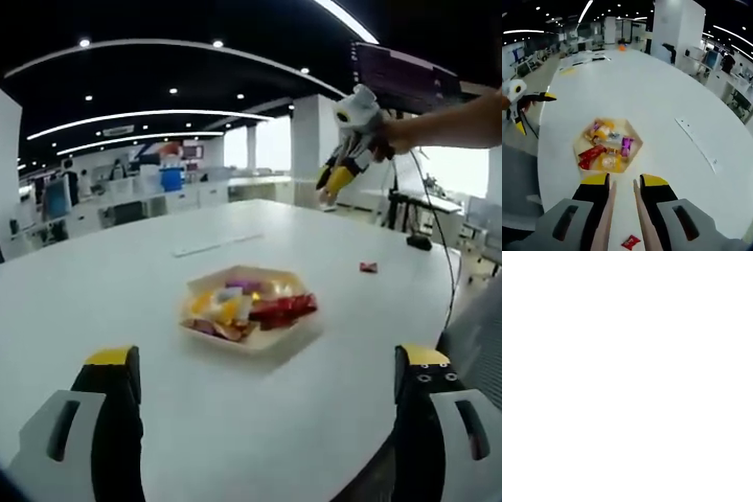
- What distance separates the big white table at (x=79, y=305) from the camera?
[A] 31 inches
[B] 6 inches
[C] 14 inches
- [C]
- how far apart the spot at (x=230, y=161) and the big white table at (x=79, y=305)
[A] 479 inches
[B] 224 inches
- [B]
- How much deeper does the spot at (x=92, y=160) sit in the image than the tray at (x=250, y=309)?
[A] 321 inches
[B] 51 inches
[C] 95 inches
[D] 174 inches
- [D]
